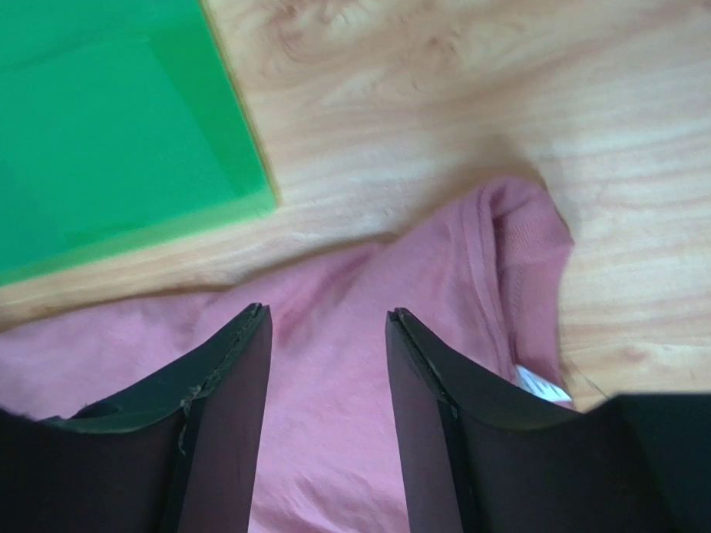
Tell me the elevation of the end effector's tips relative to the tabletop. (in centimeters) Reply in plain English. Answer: I'd estimate 9.7 cm.
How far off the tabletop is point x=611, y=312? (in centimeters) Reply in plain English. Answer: It's 0.0 cm up.
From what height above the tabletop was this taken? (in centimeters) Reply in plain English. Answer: It's 21.6 cm up.
